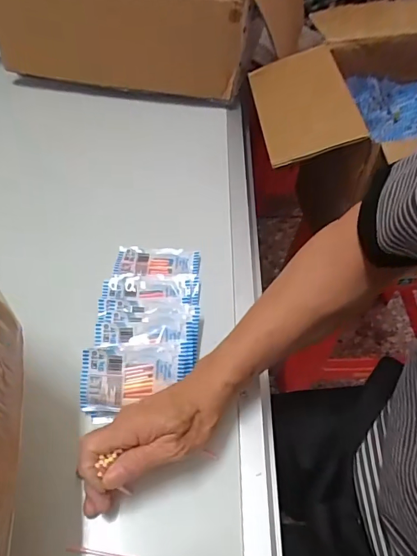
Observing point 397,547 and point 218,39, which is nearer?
point 397,547

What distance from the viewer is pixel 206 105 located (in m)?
0.875

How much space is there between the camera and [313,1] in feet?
4.216

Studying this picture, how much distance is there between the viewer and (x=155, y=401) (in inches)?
14.33

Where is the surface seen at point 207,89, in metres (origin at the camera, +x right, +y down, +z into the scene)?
(-0.009, -0.440, 1.167)

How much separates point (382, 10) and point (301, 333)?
99.2 centimetres

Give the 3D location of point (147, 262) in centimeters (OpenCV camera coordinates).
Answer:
(-8.0, -1.5, 57.2)

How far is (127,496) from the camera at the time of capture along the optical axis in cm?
37.2

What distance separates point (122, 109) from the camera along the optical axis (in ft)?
3.012

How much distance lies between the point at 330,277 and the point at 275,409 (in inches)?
9.01

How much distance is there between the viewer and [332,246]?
0.419 m

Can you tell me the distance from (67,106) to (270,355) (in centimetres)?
75.9

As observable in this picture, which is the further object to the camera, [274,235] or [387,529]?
[274,235]

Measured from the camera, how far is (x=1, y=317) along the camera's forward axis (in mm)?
325

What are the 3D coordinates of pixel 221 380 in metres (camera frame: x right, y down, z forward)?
(0.011, 0.095, 0.387)

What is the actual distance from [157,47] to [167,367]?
753mm

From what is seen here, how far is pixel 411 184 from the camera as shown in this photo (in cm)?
36.3

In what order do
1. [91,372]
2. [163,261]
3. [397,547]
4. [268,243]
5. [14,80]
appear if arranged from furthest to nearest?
[268,243]
[14,80]
[163,261]
[91,372]
[397,547]

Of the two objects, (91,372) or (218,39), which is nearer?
(91,372)

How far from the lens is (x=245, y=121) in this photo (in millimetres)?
928

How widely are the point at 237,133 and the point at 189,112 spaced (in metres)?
0.100

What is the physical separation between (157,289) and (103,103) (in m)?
0.531

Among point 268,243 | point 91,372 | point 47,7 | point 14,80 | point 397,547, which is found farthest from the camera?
point 268,243
